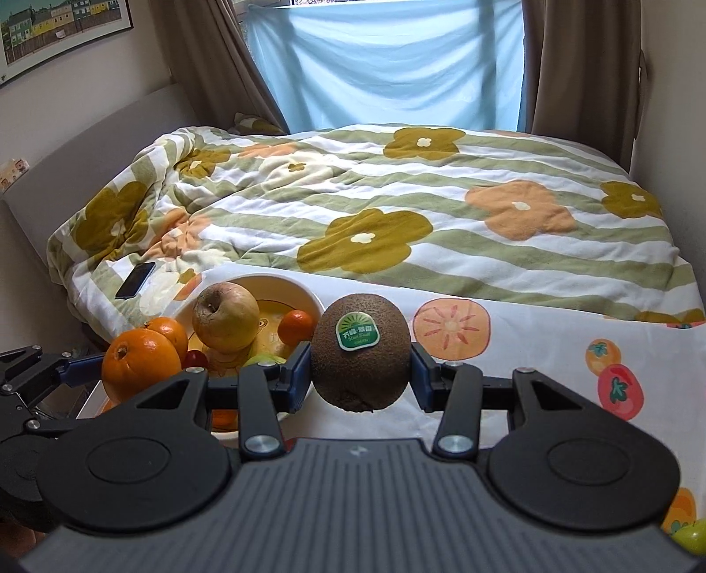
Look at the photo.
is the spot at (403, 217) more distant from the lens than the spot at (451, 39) no
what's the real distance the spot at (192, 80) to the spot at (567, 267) about 1824 mm
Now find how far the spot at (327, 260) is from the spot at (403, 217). about 213 mm
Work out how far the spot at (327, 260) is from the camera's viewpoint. about 710 mm
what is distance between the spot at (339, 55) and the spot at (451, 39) about 524 mm
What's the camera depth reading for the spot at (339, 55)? about 1303 mm
